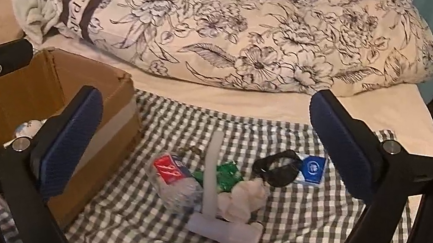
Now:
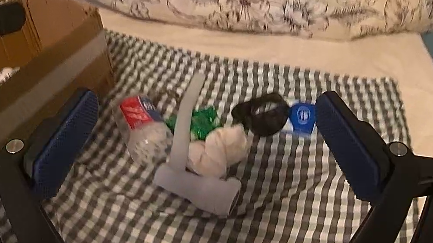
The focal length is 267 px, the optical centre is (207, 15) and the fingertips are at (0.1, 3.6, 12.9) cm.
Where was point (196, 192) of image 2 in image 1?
[225, 235]
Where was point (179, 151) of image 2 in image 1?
[210, 201]
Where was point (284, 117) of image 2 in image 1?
[296, 170]
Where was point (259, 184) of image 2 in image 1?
[276, 226]
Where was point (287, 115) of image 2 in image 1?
[299, 168]
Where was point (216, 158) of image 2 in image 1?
[241, 206]
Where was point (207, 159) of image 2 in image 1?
[234, 208]
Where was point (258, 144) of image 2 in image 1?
[274, 193]
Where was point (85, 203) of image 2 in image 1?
out of view
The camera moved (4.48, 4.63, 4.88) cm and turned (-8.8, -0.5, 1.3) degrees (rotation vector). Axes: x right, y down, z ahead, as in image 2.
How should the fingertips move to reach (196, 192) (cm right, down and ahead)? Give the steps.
In image 1: (225, 235)
Lens distortion: too large to triangulate
Estimated depth ≈ 24.6 cm
Right of the camera ≈ -1.2 cm
Down from the camera ≈ 19.6 cm
Offset = (right, down, depth) - fingertips = (-1.2, 19.6, 24.6) - (0.1, 3.6, 12.9) = (-1.3, 16.0, 11.7) cm
Between the fingers? no
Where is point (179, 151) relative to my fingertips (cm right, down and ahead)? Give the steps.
In image 1: (210, 201)
Lens distortion: too large to triangulate
Estimated depth ≈ 28.8 cm
Right of the camera ≈ -3.3 cm
Down from the camera ≈ 16.3 cm
Offset = (right, down, depth) - fingertips = (-3.3, 16.3, 28.8) - (0.1, 3.6, 12.9) = (-3.4, 12.7, 15.9) cm
Between the fingers? no
